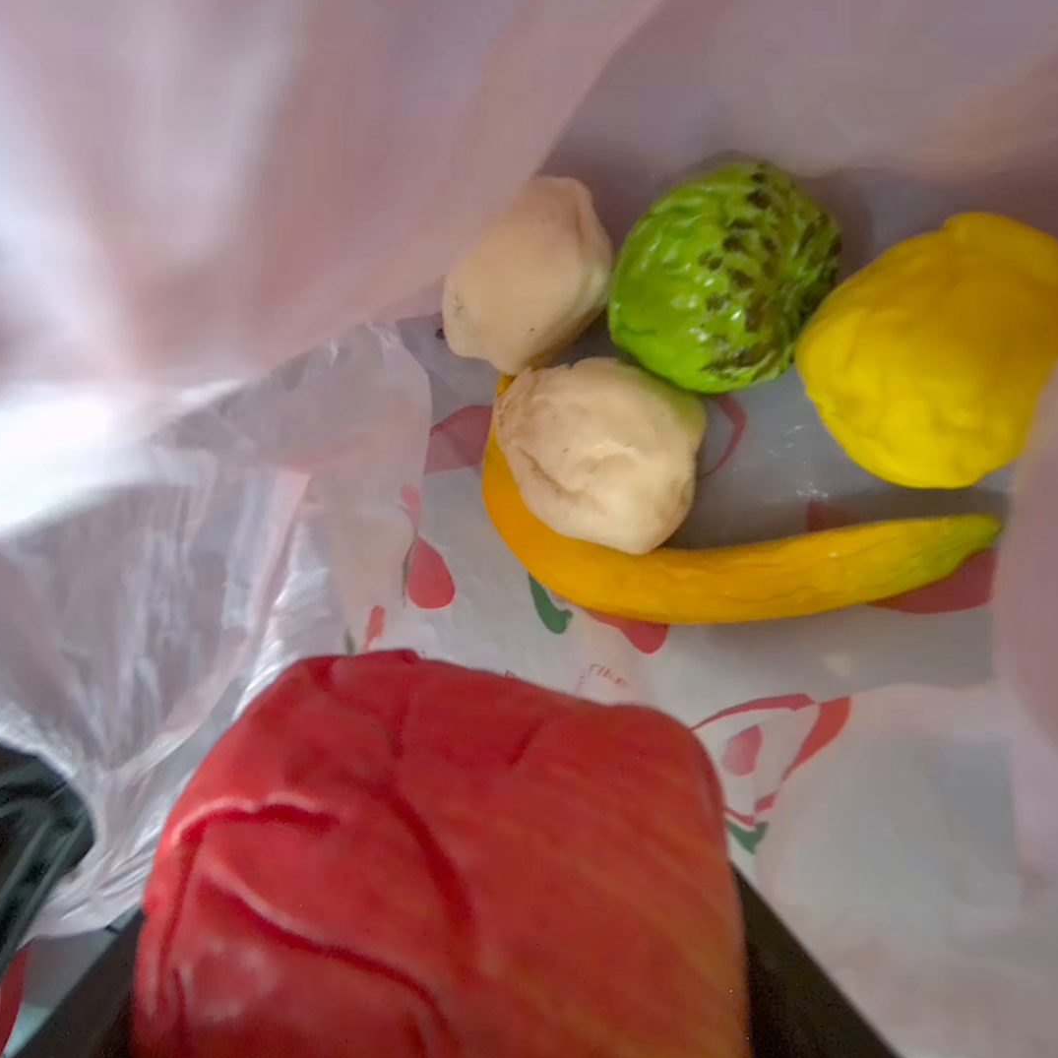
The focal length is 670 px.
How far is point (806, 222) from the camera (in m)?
0.207
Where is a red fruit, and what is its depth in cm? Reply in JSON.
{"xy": [440, 905], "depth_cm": 6.2}
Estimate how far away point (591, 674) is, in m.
0.297
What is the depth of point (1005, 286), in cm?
17.4
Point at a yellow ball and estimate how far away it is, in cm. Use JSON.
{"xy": [932, 348], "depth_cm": 17.9}
